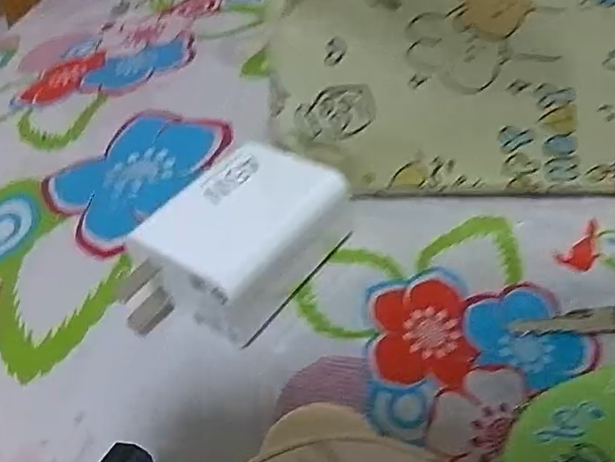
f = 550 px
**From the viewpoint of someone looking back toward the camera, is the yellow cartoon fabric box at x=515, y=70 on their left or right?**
left

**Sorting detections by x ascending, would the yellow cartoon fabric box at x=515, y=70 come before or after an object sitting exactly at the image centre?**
after

